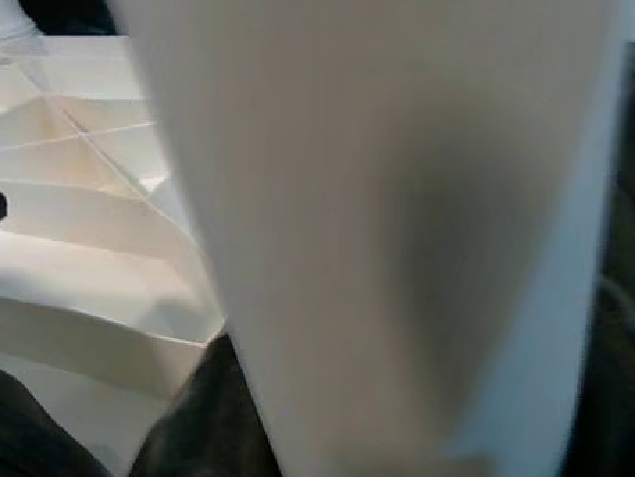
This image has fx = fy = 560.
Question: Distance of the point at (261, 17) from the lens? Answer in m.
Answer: 0.048 m

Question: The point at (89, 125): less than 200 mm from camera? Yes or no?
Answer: no

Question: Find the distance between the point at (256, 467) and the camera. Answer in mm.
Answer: 59 mm

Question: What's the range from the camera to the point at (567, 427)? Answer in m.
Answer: 0.058 m

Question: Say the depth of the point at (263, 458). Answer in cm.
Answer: 6.0 cm

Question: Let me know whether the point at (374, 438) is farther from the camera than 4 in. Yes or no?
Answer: no

